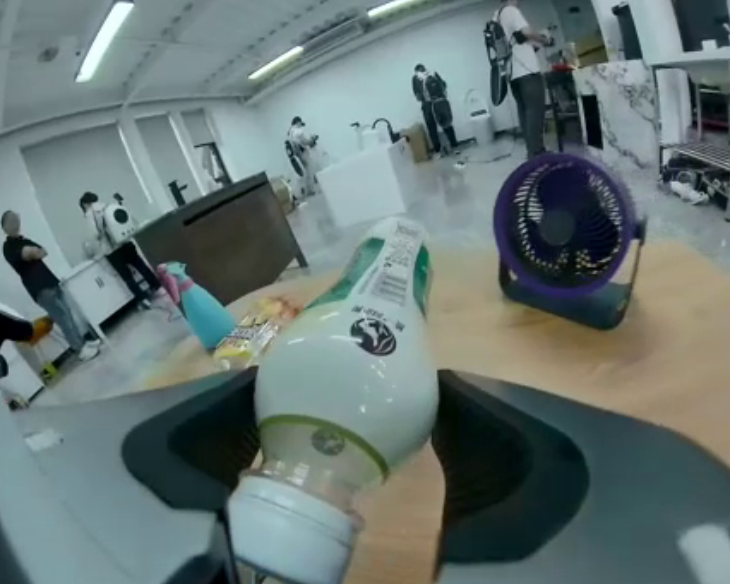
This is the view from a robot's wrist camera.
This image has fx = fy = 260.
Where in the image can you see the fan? (564,237)
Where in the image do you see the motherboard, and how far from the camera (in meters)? The camera can't see the motherboard from here.
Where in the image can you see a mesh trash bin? I don't see a mesh trash bin.
